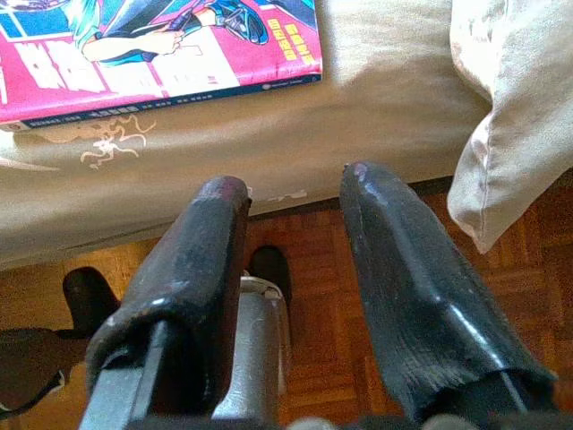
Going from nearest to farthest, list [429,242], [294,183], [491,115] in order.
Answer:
[429,242] < [491,115] < [294,183]

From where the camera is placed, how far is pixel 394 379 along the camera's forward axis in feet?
0.216

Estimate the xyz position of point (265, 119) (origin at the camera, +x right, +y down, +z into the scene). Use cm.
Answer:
(-1.2, -6.0, 22.9)

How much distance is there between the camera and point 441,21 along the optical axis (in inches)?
8.50

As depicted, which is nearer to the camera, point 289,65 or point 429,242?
point 429,242

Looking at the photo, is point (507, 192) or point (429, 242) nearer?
point (429, 242)

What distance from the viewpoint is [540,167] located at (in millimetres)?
194

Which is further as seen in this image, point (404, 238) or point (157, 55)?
point (157, 55)

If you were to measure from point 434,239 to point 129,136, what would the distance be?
0.717ft

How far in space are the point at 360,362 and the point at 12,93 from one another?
34.72 inches

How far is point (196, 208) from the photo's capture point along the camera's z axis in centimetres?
7.4

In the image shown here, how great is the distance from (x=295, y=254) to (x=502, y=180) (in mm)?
706

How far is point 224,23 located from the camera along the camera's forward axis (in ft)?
0.715

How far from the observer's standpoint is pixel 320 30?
217 mm

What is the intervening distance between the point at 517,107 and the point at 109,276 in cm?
83.3

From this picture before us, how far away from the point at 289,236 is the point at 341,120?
2.178ft

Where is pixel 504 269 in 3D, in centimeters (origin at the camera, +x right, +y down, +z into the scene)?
(56.9, 14.6, 91.0)

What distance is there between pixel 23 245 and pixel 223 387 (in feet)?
0.958

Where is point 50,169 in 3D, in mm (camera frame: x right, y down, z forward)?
(-159, -29, 241)

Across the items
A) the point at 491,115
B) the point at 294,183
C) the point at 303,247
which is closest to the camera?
the point at 491,115

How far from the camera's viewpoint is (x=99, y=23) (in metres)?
0.223

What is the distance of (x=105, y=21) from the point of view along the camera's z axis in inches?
8.77

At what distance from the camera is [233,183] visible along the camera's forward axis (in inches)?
3.54
